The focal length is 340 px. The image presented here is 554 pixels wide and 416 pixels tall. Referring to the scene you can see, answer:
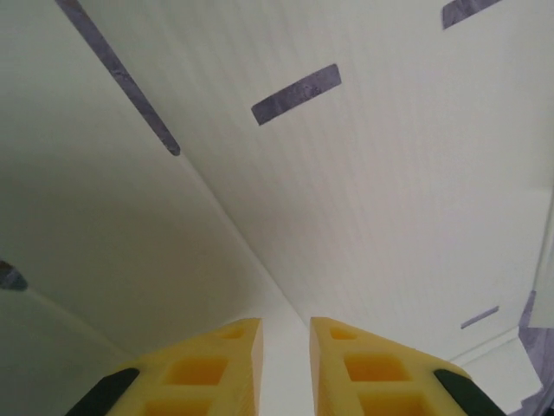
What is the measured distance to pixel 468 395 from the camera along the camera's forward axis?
0.055 meters

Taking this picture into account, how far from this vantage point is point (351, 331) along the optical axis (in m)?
0.079

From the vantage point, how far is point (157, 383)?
0.059m

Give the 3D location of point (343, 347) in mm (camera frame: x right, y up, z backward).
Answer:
(13, -29, -72)

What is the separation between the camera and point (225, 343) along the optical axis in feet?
0.242

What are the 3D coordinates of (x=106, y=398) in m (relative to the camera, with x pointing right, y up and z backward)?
(-0.029, -0.031, -0.055)

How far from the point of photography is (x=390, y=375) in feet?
0.218

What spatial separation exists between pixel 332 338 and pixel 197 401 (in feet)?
0.105

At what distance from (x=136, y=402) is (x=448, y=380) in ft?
0.173

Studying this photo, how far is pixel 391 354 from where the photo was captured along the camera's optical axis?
0.068 m

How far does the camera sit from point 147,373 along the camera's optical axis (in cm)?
6.2

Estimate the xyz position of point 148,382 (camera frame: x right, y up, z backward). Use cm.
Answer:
(-2.3, -3.1, -5.9)

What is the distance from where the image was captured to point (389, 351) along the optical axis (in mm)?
69

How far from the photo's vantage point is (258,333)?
0.079m
